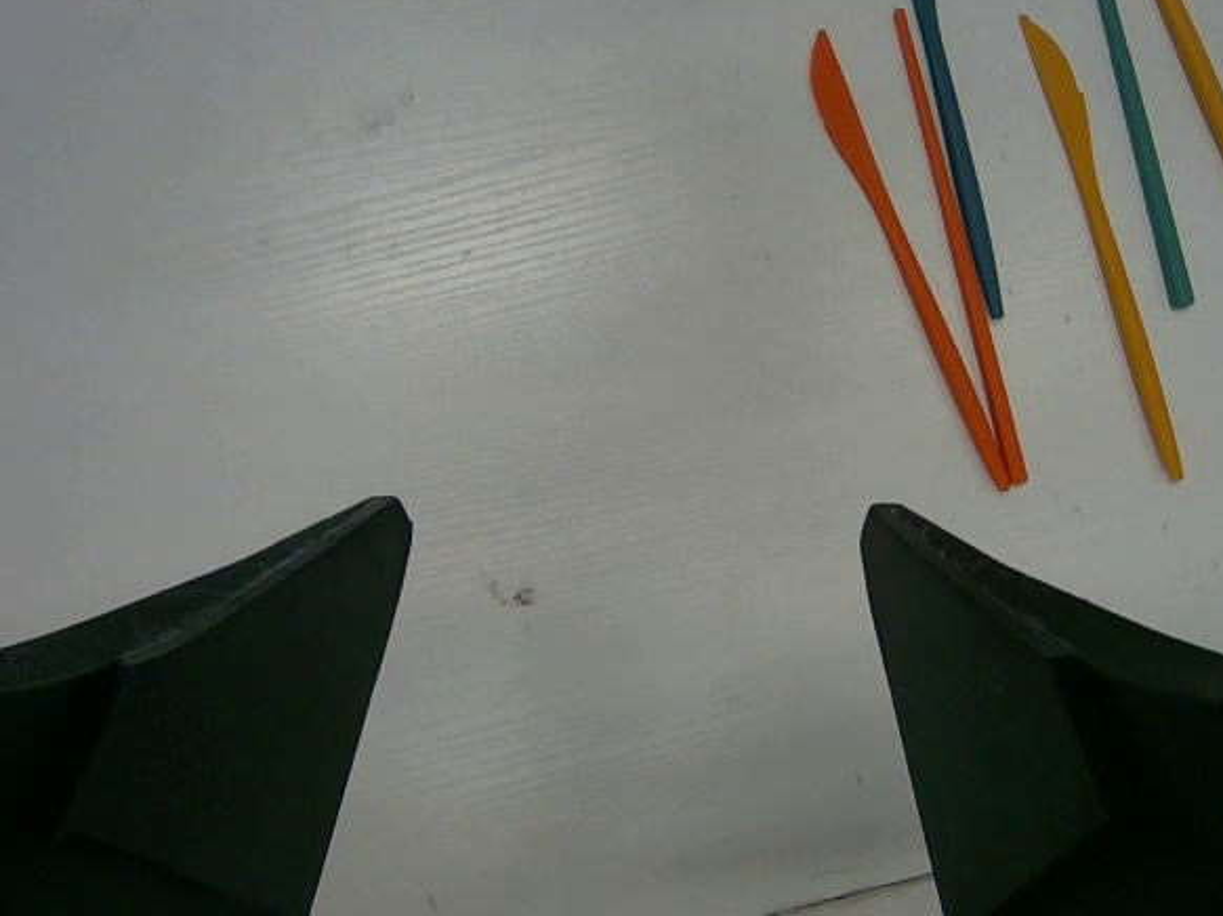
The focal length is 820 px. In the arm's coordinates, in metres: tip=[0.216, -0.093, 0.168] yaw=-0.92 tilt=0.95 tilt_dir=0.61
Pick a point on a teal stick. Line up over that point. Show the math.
Teal stick: pixel (1131, 101)
Where the gripper would land: (625, 498)
Offset right in the image ≈ 0.191 m
Offset up in the image ≈ 0.152 m
Image right, in the arm's axes = (cos(yaw), sin(yaw)) = (cos(-0.92), sin(-0.92)) = (0.606, -0.796)
Image up, in the arm's axes = (-sin(yaw), cos(yaw)) = (0.796, 0.606)
Move = offset right · image right + offset up · image up = 0.191 · (0.606, -0.796) + 0.152 · (0.796, 0.606) = (0.237, -0.060) m
Target = tip + move = (0.216, -0.093) + (0.237, -0.060) = (0.453, -0.153) m
Distance to move = √(0.237² + (-0.060)²) = 0.244 m
Lined up already (within 0.02 m)? 0.244 ≥ 0.02, so no
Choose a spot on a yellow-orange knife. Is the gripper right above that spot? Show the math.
Yellow-orange knife: pixel (1053, 66)
Where the gripper would land: (625, 498)
Offset right in the image ≈ 0.162 m
Offset up in the image ≈ 0.167 m
Image right, in the arm's axes = (cos(yaw), sin(yaw)) = (cos(-0.92), sin(-0.92)) = (0.606, -0.796)
Image up, in the arm's axes = (-sin(yaw), cos(yaw)) = (0.796, 0.606)
Move = offset right · image right + offset up · image up = 0.162 · (0.606, -0.796) + 0.167 · (0.796, 0.606) = (0.231, -0.028) m
Target = tip + move = (0.216, -0.093) + (0.231, -0.028) = (0.447, -0.121) m
Distance to move = √(0.231² + (-0.028)²) = 0.233 m
Lined up (within 0.02 m)? 0.233 ≥ 0.02, so no
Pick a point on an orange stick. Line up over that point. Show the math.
Orange stick: pixel (833, 95)
Where the gripper would land: (625, 498)
Offset right in the image ≈ 0.077 m
Offset up in the image ≈ 0.152 m
Image right, in the arm's axes = (cos(yaw), sin(yaw)) = (cos(-0.92), sin(-0.92)) = (0.606, -0.796)
Image up, in the arm's axes = (-sin(yaw), cos(yaw)) = (0.796, 0.606)
Move = offset right · image right + offset up · image up = 0.077 · (0.606, -0.796) + 0.152 · (0.796, 0.606) = (0.168, 0.031) m
Target = tip + move = (0.216, -0.093) + (0.168, 0.031) = (0.384, -0.062) m
Distance to move = √(0.168² + 0.031²) = 0.171 m
Lined up already (within 0.02 m)? 0.171 ≥ 0.02, so no
